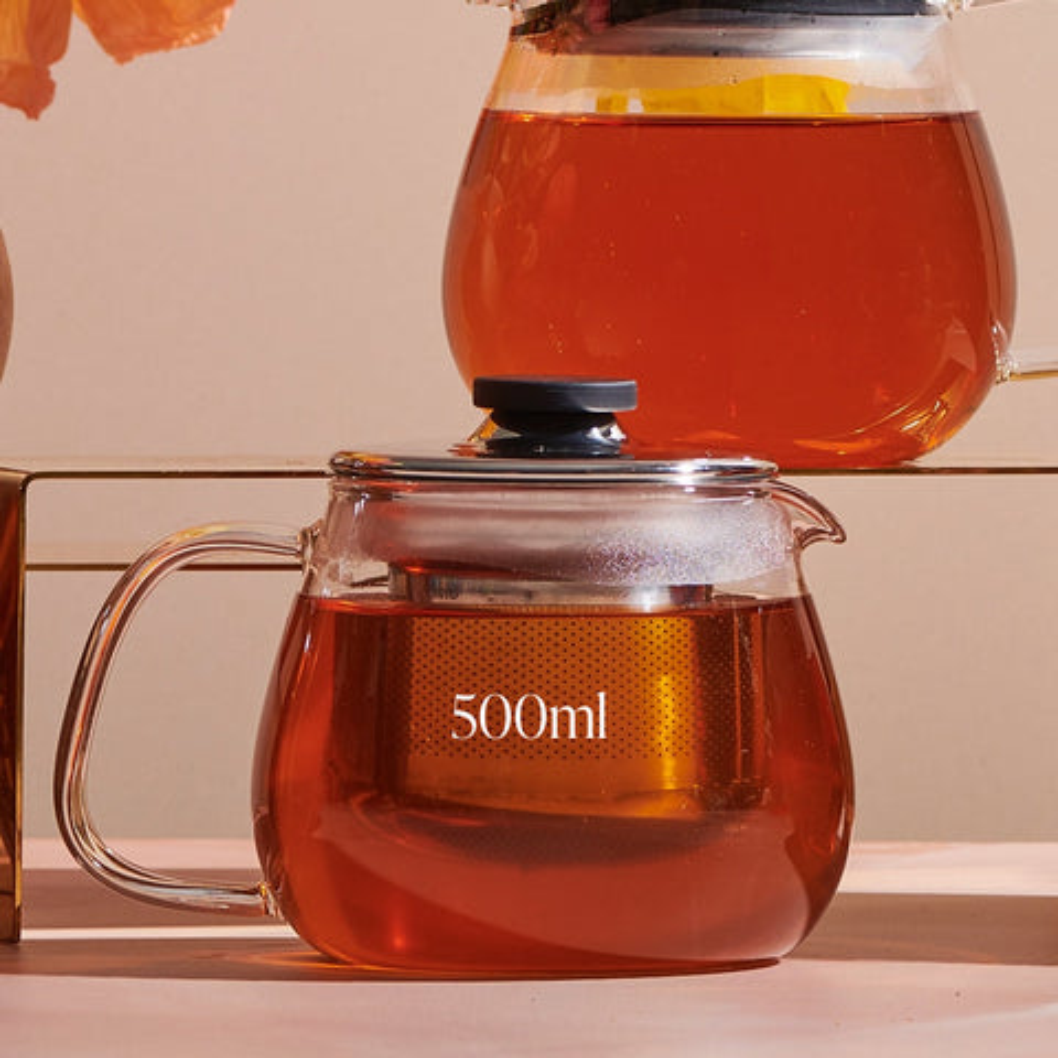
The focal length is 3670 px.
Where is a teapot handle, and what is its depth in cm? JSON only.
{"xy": [89, 715], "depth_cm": 72.0}
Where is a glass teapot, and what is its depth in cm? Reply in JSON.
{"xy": [532, 710], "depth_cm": 68.2}
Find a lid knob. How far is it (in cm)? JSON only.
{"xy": [552, 415], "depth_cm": 69.6}
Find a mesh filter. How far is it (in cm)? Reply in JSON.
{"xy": [576, 706], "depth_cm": 68.3}
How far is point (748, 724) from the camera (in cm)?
69.7
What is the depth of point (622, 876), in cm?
68.9
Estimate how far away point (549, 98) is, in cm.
76.4
